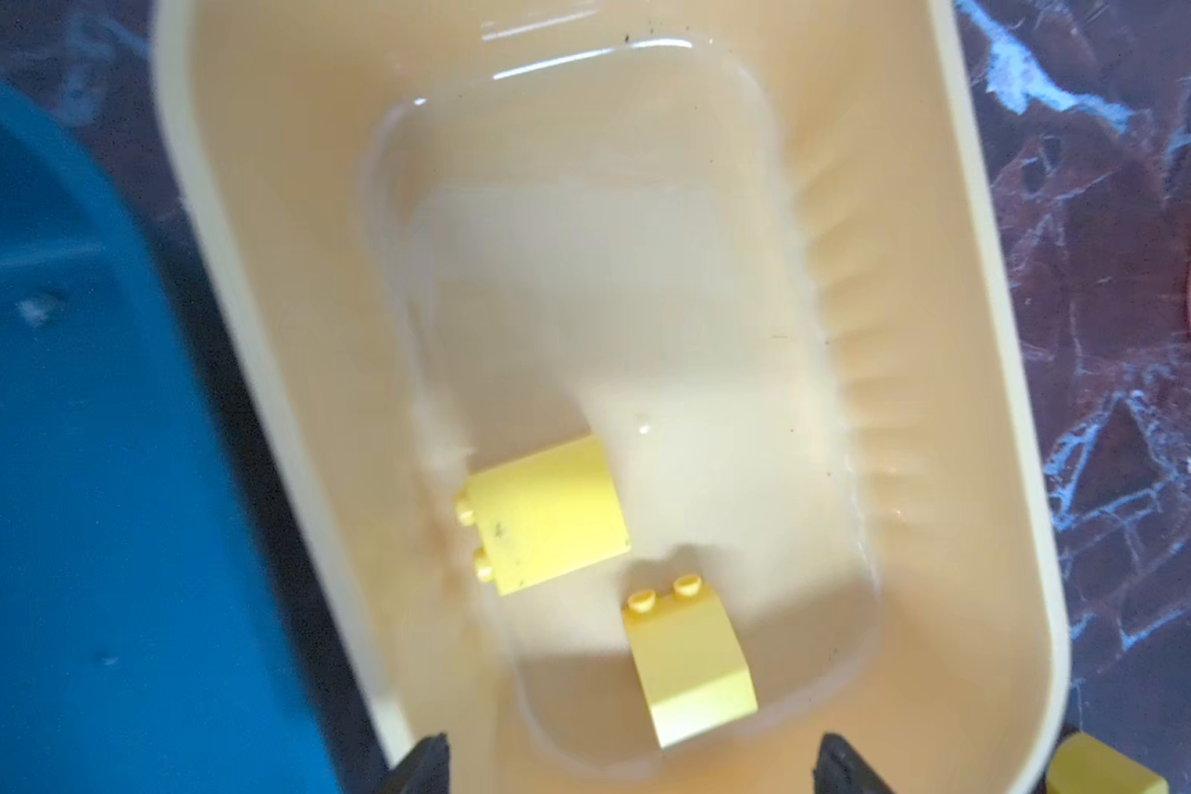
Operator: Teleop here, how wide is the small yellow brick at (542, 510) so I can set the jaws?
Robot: 3.8 cm
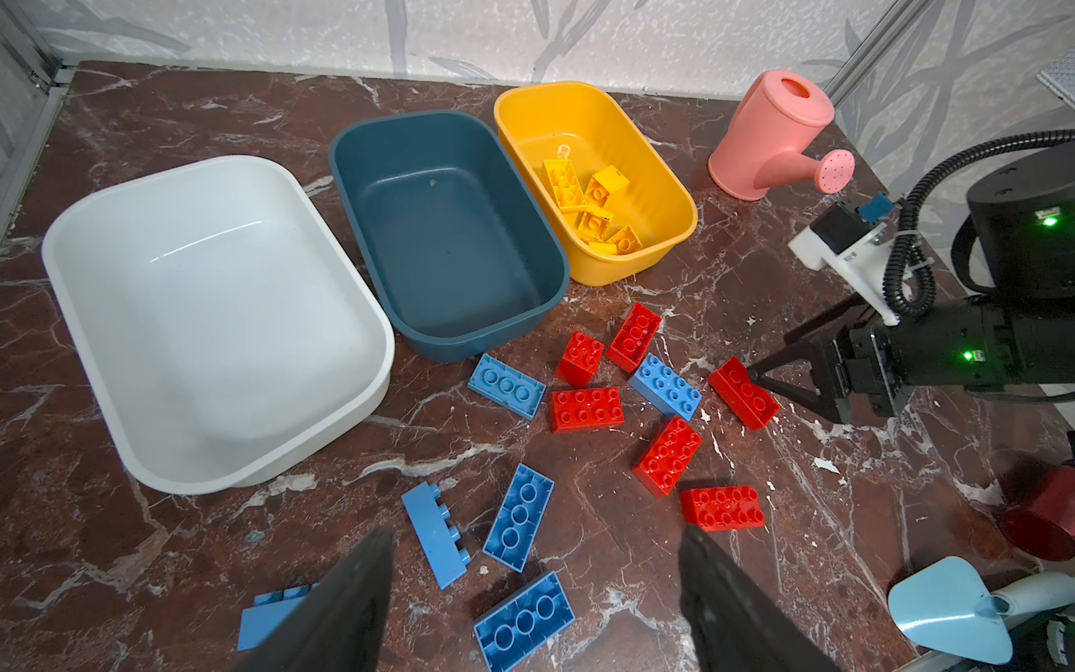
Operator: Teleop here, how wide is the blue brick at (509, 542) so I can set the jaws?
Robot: 3.1 cm
